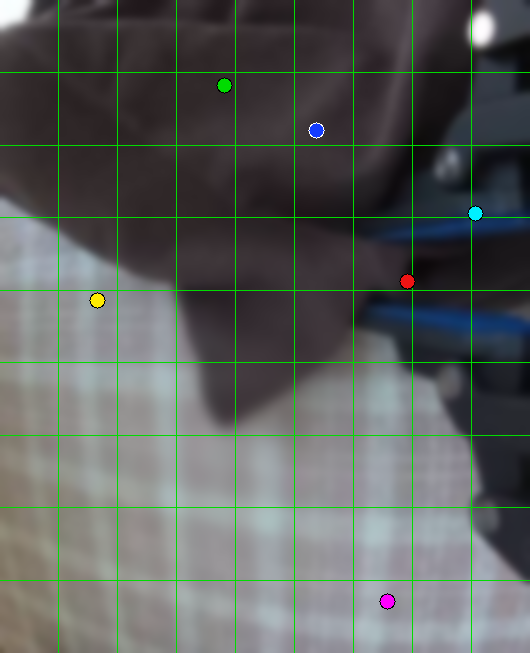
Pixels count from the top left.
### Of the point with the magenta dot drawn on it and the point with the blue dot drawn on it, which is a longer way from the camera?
point with the magenta dot drawn on it

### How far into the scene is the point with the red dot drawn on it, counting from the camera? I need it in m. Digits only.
0.107

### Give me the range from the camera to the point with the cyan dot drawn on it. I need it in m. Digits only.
0.072

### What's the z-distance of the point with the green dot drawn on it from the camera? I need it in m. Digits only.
0.109

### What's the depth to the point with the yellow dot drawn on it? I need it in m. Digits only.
0.165

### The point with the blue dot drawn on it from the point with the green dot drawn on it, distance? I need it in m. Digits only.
0.031

